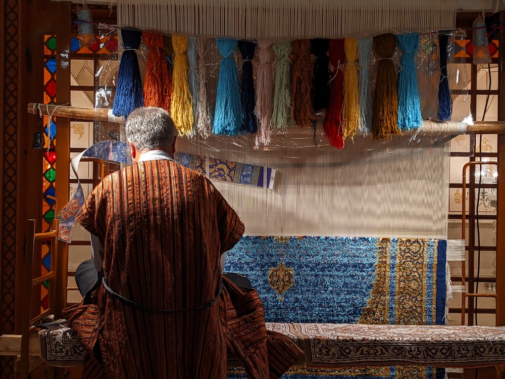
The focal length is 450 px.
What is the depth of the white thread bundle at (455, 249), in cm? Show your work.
Opposite edges: (455, 239), (455, 261)
Physical size ≈ 13.2 cm
Size in the image = 261 - 239 = 22 px
Distance from the camera = focal length · physical size / size in the image = 450 · 13.2 / 22 = 270.0 cm
